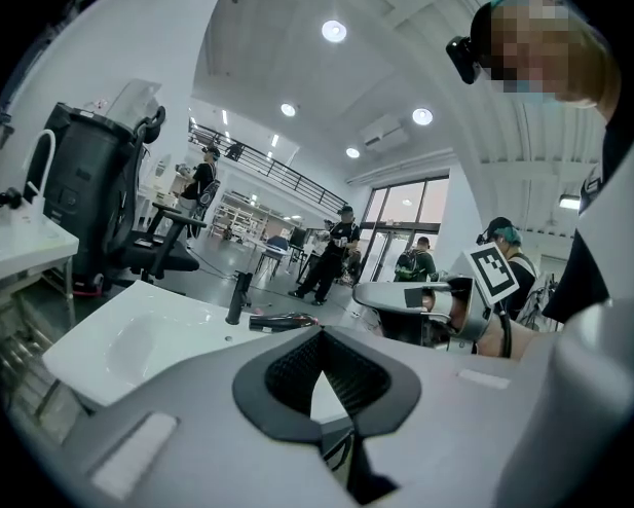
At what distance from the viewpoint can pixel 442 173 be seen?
3.33 m

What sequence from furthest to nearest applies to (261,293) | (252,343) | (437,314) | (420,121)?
(420,121)
(261,293)
(437,314)
(252,343)

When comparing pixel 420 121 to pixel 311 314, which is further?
pixel 420 121

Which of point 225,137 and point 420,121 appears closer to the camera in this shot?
point 420,121

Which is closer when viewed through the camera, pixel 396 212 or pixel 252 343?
pixel 252 343

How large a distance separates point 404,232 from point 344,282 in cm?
237.5

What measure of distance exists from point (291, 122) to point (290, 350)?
20.140 ft

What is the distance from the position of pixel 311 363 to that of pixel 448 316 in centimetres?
15.1

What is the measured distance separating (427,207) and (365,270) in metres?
2.73

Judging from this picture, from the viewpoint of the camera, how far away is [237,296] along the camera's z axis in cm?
41.1

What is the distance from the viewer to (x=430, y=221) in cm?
355.0

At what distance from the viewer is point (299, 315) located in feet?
1.65

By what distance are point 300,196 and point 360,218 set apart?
243.7 centimetres

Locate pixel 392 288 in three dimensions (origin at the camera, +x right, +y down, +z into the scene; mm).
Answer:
(78, 36, 150)

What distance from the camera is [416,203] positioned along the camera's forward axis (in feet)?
13.25

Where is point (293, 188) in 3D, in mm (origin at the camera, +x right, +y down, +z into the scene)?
(-855, -2349, 5277)

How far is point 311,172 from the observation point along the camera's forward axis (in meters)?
5.49

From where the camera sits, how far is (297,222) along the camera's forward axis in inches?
218.96

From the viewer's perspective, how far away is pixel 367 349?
2.89 inches

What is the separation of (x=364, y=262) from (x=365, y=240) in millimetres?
841

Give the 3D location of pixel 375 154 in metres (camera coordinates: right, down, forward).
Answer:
(2.008, -3.425, 4.586)

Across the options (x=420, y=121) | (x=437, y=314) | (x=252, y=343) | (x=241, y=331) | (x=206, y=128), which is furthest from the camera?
(x=206, y=128)

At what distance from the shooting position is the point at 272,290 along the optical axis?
212.1cm
